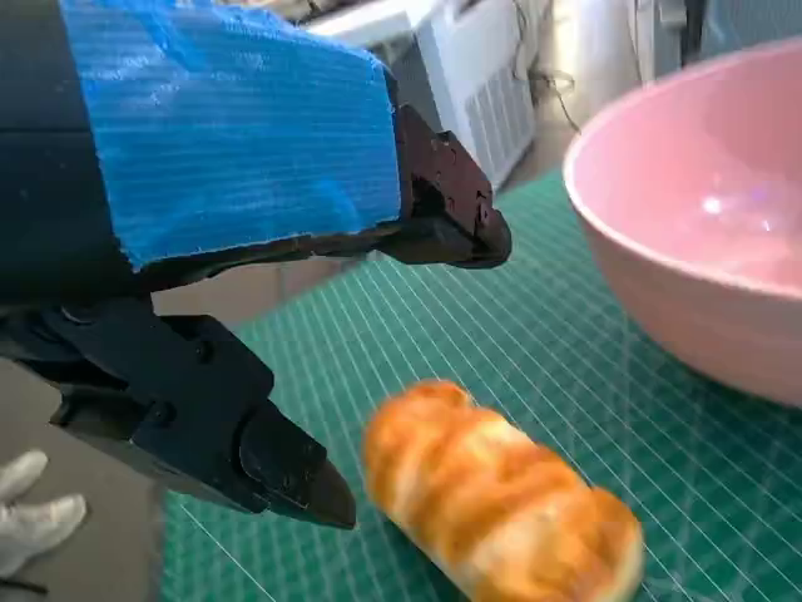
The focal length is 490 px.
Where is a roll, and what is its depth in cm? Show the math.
Pixel: (501, 503)
Edges: (449, 579), (544, 445)
Apparent span = √((544 − 449)² + (579 − 445)²) = 164 px
Physical span ≈ 5.8 cm
Depth = focal length × physical span / apparent span = 490 × 5.8 / 164 = 17.3 cm
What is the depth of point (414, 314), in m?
0.322
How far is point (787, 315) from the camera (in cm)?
12.7
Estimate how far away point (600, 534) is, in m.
0.153
